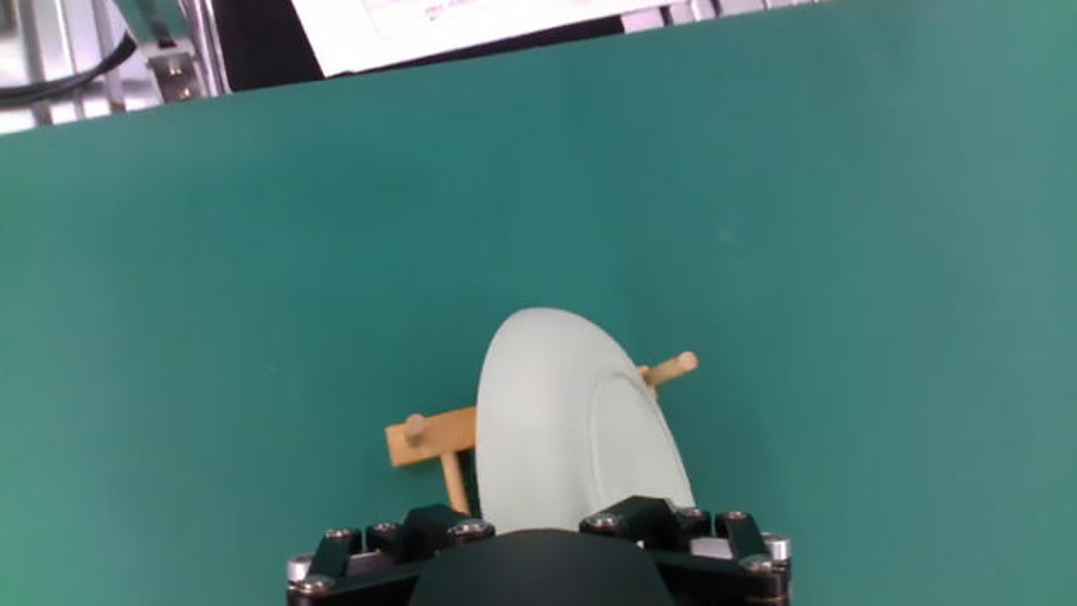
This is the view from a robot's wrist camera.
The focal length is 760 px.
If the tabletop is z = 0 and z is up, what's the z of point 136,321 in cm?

0.0 centimetres.

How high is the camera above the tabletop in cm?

44.0 centimetres.

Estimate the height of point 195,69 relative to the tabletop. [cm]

1.6 centimetres.

